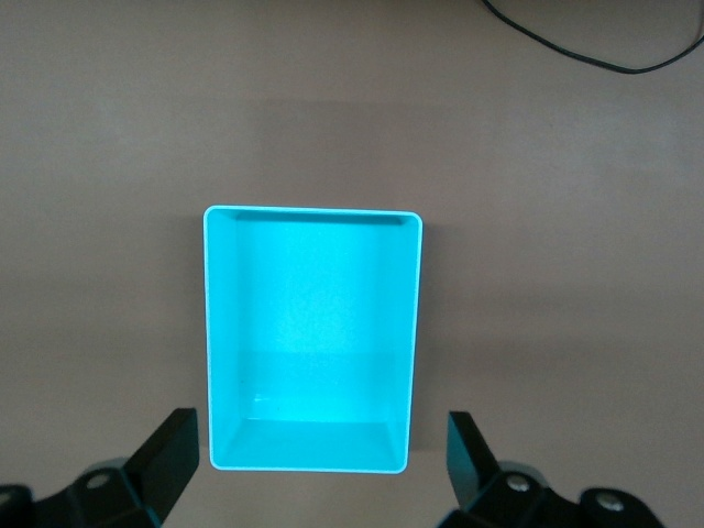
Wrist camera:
Which of the surface at (558, 450) and the surface at (151, 486) is at the greater distance from the camera?
Answer: The surface at (558, 450)
Give the depth of the surface at (349, 387) relative to the camera. No need to be exact. Write numbers in words.
Answer: Sixty centimetres
What is the true 3D distance from the surface at (151, 486) to the surface at (231, 353)? No need to be exact. Write numbers in words.
Answer: Forty-five centimetres
Is the surface at (228, 130) less than 30 centimetres away from where the picture was taken?
Answer: Nope
Guess how far the surface at (617, 492) is from the lens. No need to be exact. Write numbers in words.
Answer: Ten centimetres
Need depth of the surface at (572, 391) from the camera. No need to be exact. Write numbers in words.
Answer: Sixty centimetres
